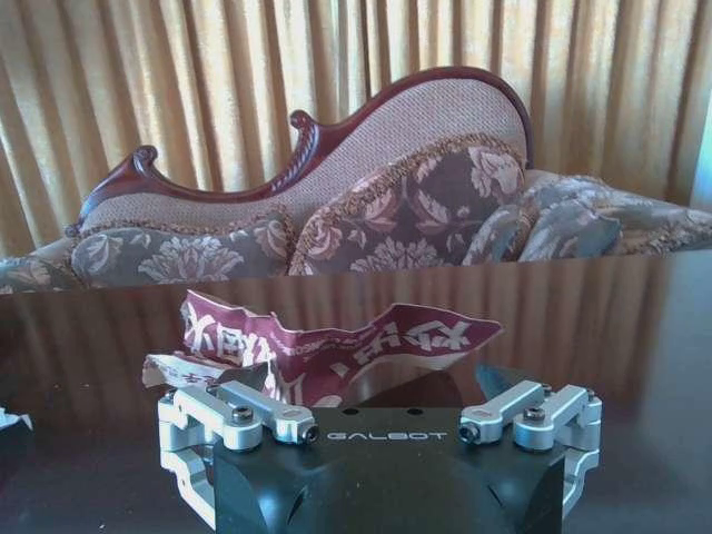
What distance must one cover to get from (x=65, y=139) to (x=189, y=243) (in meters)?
1.190

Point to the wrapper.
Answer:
(323, 345)

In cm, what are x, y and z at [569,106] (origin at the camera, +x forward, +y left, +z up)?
(203.0, -102.0, 76.8)

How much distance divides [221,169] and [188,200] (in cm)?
55.9

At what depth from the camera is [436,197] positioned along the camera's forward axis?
1.296 metres

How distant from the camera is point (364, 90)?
6.465ft

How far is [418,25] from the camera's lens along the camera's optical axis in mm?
1921

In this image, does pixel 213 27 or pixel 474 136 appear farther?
pixel 213 27

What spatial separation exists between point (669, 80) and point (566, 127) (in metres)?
0.475

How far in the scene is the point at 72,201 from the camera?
84.32 inches

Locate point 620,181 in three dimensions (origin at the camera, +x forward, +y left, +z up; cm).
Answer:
(214.0, -132.8, 43.5)

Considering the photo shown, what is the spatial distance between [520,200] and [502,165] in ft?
0.386

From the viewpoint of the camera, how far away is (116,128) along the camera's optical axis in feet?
6.624

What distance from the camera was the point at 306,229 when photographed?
1356 mm

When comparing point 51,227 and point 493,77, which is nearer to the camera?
point 493,77

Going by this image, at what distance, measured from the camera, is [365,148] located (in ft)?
4.893

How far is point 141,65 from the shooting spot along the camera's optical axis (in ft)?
6.295
